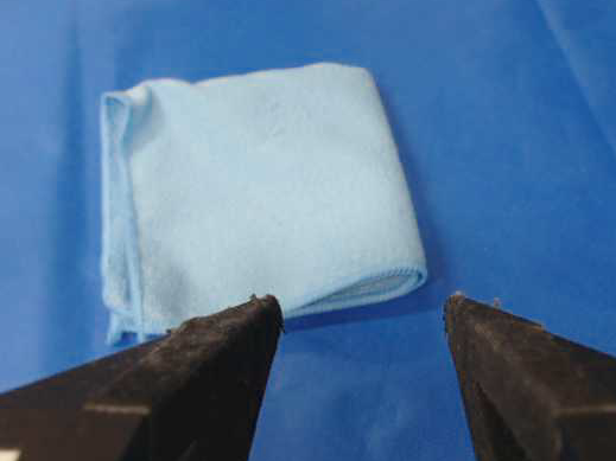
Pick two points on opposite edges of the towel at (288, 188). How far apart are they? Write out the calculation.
Actual span ≈ 15.0 cm
Edge pixels: (103, 215), (403, 172)
Span in the image = √((403 - 103)² + (215 - 172)²) = 303 px
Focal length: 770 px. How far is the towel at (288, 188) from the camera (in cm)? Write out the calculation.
Distance from the camera = focal length × actual span / span in the image = 770 × 15.0 / 303 = 38.1 cm
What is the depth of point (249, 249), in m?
0.367
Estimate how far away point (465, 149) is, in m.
0.416
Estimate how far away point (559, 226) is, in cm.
38.5
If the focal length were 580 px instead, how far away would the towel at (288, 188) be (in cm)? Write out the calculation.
Distance from the camera = focal length × actual span / span in the image = 580 × 15.0 / 303 = 28.7 cm
